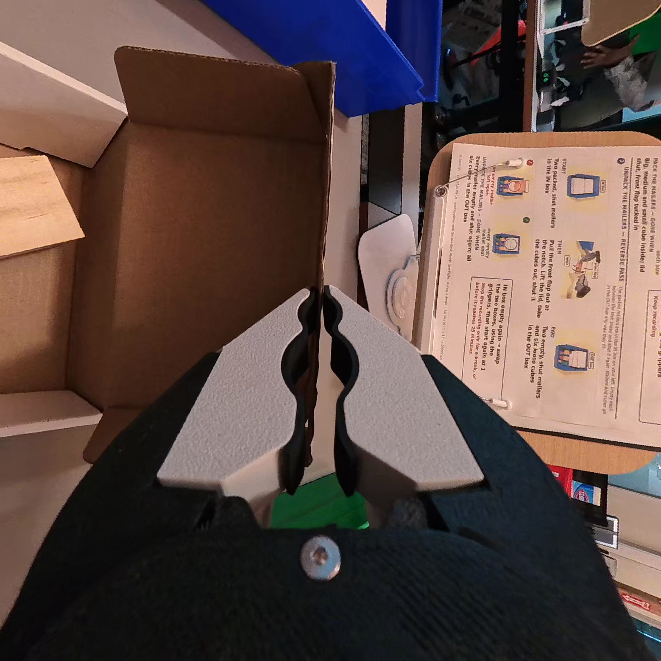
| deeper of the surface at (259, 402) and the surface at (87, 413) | surface at (87, 413) |
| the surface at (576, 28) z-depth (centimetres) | 140 |
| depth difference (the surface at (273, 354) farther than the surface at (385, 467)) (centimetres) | 3 |
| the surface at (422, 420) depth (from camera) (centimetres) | 8 |
